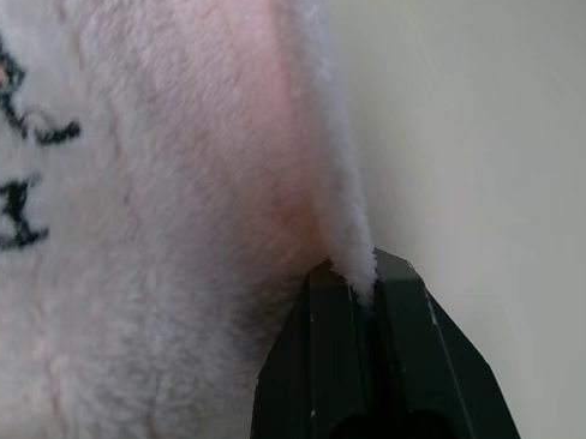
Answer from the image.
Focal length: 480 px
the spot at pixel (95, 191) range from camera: 3.2 inches
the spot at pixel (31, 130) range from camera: 3.1 inches
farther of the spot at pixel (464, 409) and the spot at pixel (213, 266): the spot at pixel (213, 266)
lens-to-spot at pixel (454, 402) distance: 2.3 inches
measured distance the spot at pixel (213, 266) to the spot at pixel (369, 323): 1.2 inches
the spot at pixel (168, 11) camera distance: 3.5 inches
